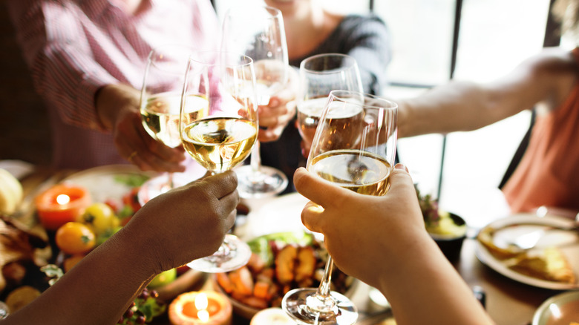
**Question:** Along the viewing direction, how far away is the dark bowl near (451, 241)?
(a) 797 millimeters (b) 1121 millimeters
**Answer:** a

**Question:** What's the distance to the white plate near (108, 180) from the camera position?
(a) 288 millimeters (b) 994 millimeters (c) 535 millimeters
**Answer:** b

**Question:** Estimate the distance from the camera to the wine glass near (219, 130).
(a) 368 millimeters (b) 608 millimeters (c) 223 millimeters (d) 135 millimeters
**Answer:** b

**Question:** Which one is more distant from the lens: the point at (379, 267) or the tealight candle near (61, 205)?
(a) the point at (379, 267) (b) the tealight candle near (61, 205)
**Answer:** b

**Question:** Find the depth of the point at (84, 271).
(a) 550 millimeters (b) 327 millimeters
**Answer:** a

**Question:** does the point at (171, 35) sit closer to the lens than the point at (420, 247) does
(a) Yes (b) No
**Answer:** b

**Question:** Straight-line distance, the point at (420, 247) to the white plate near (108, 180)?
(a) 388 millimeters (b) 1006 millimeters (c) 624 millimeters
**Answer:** c

